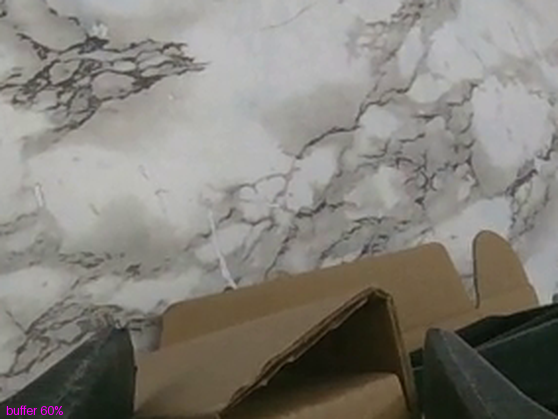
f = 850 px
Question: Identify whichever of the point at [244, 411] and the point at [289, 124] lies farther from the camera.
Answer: the point at [289, 124]

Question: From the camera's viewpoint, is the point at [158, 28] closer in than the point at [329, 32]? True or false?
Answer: true

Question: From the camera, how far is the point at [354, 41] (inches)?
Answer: 13.4 inches

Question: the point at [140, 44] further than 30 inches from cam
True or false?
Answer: false

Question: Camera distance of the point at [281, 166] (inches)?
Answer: 11.8 inches

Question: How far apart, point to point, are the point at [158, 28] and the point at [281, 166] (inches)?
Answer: 2.4 inches

